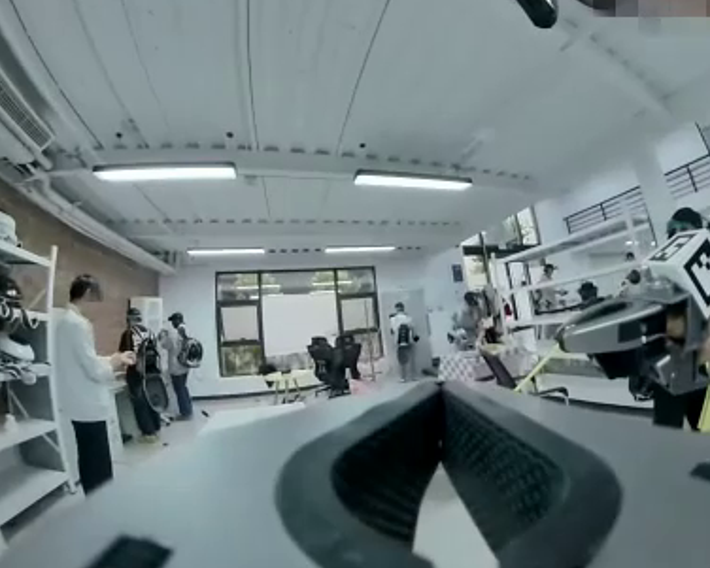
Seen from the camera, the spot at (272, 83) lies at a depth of 1.724 m.
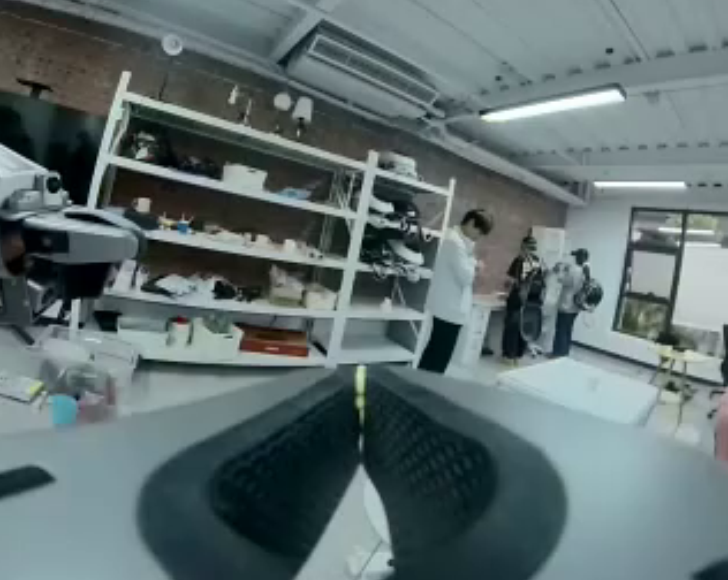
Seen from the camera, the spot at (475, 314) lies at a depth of 4.139 m.
